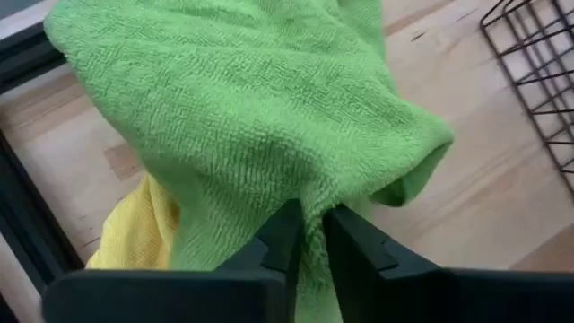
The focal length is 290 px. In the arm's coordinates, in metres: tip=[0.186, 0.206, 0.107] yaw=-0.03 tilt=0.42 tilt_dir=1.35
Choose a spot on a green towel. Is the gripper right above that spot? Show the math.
Green towel: at (309, 192)
Going straight down, the gripper lands at: (315, 214)
Error right in the picture ≈ -0.003 m
Error up in the picture ≈ 0.009 m
Picture right, in the arm's axes = (cos(yaw), sin(yaw)) = (cos(-0.03), sin(-0.03)) = (1.000, -0.030)
Picture up, in the arm's axes = (-sin(yaw), cos(yaw)) = (0.030, 1.000)
Move = error right × picture right + error up × picture up = -0.003 × (1.000, -0.030) + 0.009 × (0.030, 1.000) = (-0.003, 0.009) m
Goal = tip + move = (0.186, 0.206) + (-0.003, 0.009) = (0.183, 0.215) m
Distance to move = √((-0.003)² + 0.009²) = 0.009 m
Lined up (within 0.02 m)? 0.009 < 0.02, so yes
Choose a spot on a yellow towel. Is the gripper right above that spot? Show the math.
Yellow towel: at (135, 237)
Going straight down, the gripper lands at: (315, 214)
Error right in the picture ≈ -0.100 m
Error up in the picture ≈ -0.022 m
Picture right, in the arm's axes = (cos(yaw), sin(yaw)) = (cos(-0.03), sin(-0.03)) = (1.000, -0.030)
Picture up, in the arm's axes = (-sin(yaw), cos(yaw)) = (0.030, 1.000)
Move = error right × picture right + error up × picture up = -0.100 × (1.000, -0.030) + (-0.022) × (0.030, 1.000) = (-0.101, -0.019) m
Goal = tip + move = (0.186, 0.206) + (-0.101, -0.019) = (0.085, 0.187) m
Distance to move = √((-0.101)² + (-0.019)²) = 0.103 m
Lined up (within 0.02 m)? 0.103 ≥ 0.02, so no
